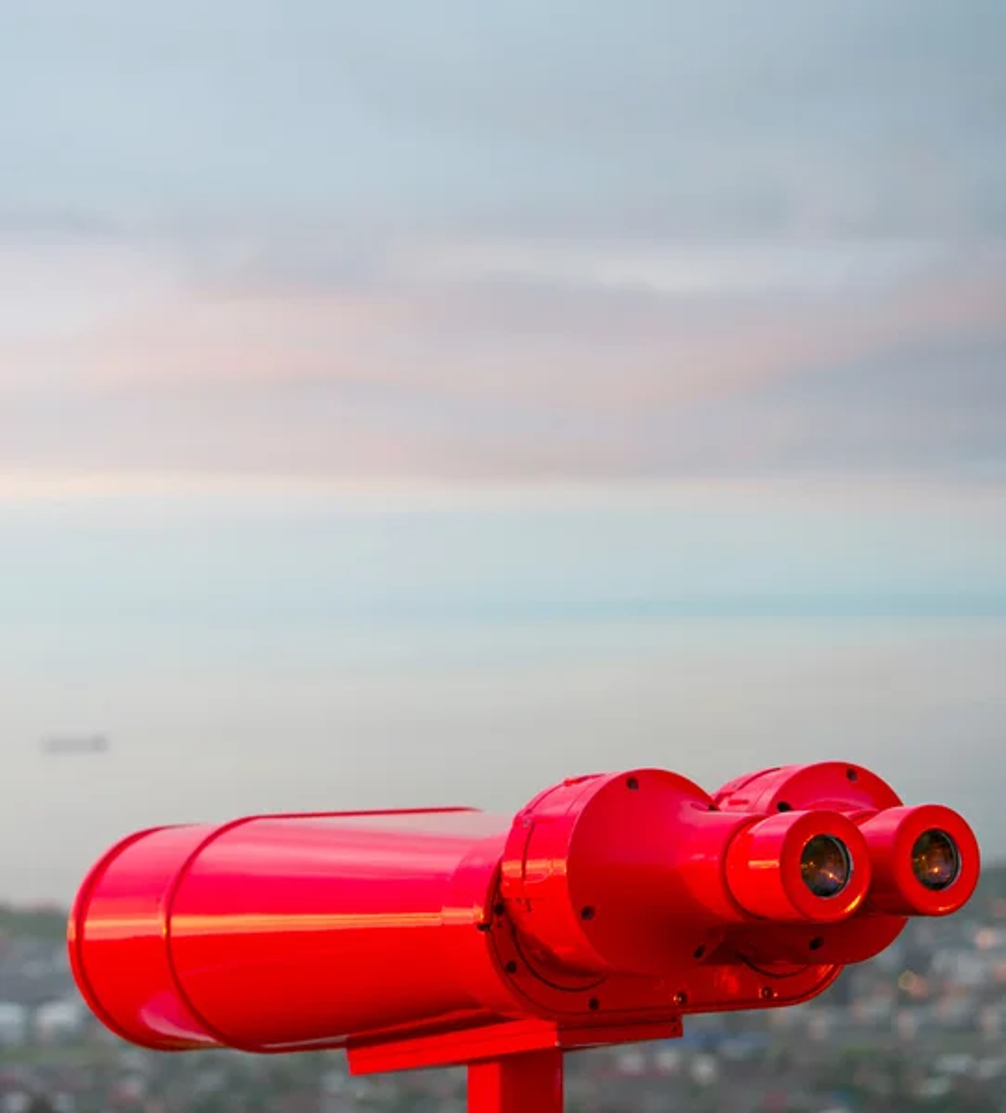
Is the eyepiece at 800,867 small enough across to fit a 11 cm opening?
Yes.
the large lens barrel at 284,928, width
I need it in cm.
15.4
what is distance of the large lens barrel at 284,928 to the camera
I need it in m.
2.136
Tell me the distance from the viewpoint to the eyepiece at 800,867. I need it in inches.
74.5
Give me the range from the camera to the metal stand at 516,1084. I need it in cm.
216.6
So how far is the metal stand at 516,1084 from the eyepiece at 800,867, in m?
0.362
